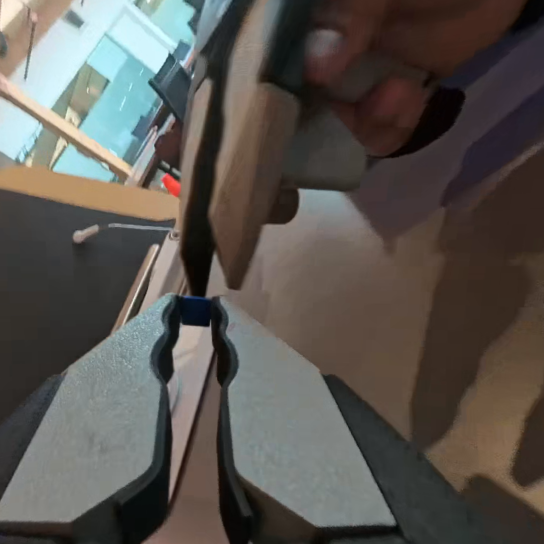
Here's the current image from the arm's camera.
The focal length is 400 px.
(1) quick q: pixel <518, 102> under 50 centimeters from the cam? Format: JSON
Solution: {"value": true}
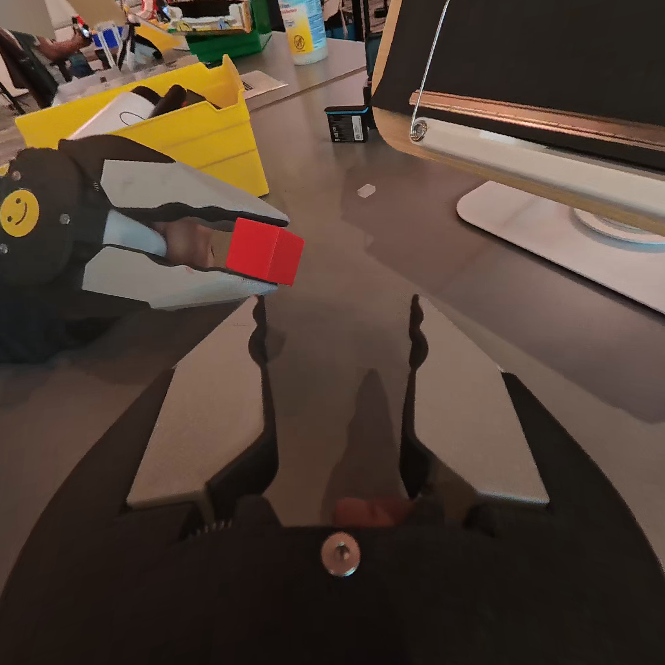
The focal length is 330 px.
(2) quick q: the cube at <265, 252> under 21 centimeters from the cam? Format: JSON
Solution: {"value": true}
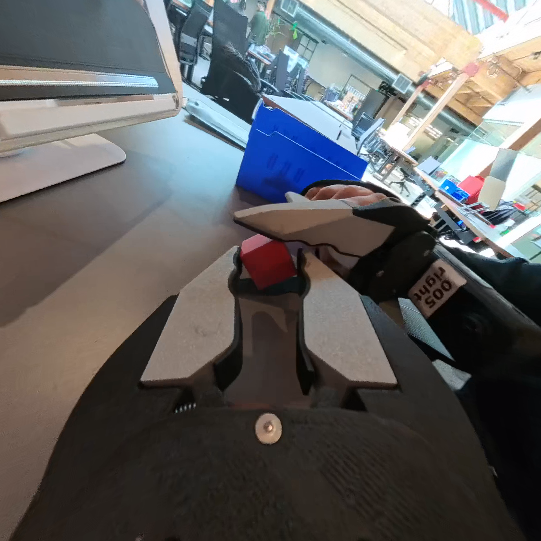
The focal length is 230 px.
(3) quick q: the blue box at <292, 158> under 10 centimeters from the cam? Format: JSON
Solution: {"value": false}
